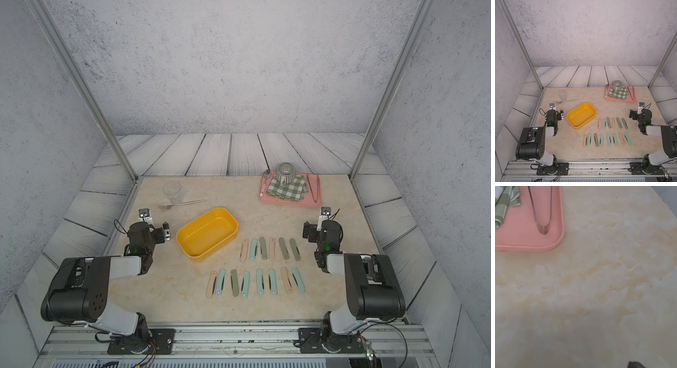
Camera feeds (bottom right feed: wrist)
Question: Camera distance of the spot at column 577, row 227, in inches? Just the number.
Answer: 10.5

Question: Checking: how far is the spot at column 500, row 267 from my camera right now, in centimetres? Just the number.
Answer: 20.2

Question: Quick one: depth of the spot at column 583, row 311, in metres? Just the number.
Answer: 0.204

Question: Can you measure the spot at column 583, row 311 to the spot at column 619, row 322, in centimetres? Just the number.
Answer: 3.7

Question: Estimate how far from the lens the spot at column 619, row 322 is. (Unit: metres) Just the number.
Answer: 0.209

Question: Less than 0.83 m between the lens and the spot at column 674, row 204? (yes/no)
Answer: Yes.

